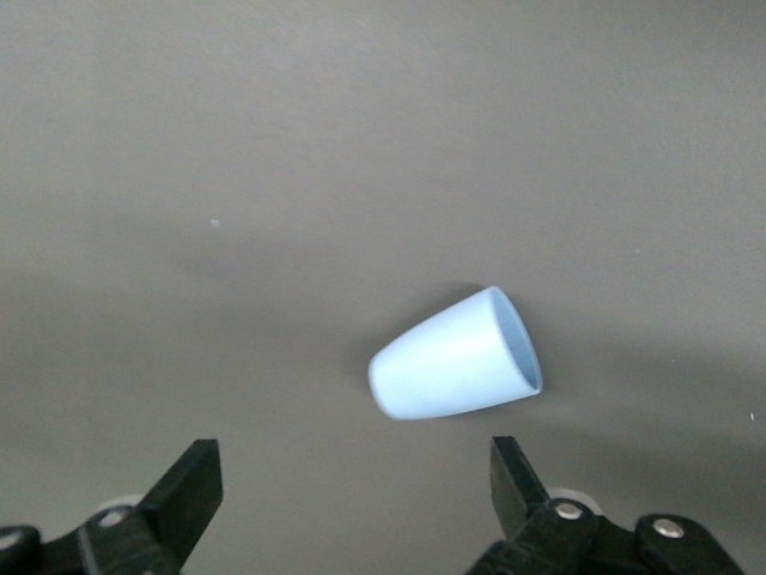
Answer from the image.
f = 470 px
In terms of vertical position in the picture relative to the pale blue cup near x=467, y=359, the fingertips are further down.
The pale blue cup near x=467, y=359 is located 0.146 m from the end effector's fingertips.
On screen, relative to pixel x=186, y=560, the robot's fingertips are higher.
